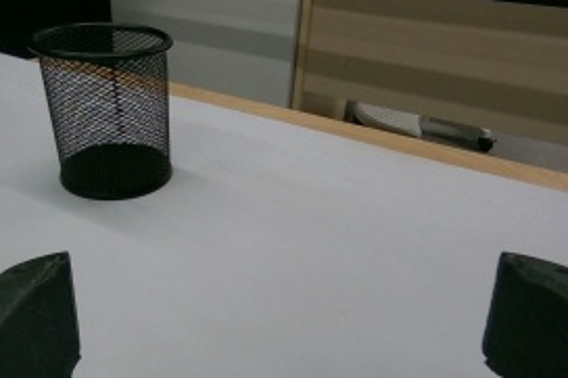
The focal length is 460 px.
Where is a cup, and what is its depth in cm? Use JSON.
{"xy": [103, 59], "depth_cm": 25.9}
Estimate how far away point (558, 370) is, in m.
0.07
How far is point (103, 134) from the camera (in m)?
0.29
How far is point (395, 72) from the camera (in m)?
1.36
